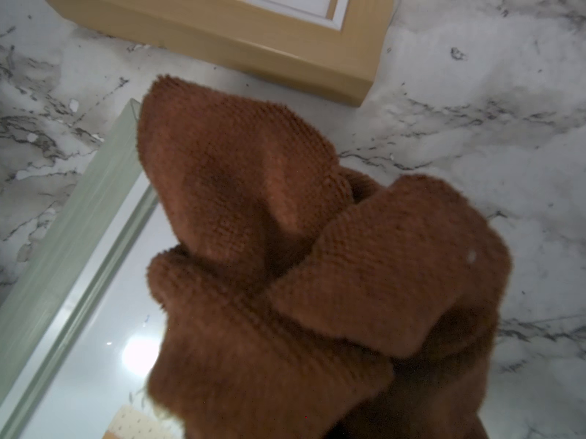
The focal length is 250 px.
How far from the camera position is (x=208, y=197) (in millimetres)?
64

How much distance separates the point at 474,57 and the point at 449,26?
0.062 ft

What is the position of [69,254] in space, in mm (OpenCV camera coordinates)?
(-93, 13, 101)

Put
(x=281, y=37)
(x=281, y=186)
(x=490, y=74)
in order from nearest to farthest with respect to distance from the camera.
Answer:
(x=281, y=186) → (x=281, y=37) → (x=490, y=74)

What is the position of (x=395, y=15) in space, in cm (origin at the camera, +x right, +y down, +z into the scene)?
(5.0, -9.3, 11.8)

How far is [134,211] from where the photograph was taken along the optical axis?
4.09 inches

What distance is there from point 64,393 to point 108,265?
0.179 ft

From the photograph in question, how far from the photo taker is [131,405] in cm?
10.7

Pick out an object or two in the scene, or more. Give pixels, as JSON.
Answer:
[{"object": "bunched reddish-brown cloth", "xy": [290, 266]}]

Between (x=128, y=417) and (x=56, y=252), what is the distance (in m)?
0.07

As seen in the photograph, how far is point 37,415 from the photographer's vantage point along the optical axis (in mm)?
105

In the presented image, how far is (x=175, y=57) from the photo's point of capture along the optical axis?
0.384 ft

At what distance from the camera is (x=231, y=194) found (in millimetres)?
66

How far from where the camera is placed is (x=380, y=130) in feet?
0.38

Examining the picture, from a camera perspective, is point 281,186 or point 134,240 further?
point 134,240

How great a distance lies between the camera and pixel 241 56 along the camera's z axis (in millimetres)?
107

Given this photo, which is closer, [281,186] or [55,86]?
[281,186]

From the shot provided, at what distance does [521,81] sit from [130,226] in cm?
19.3
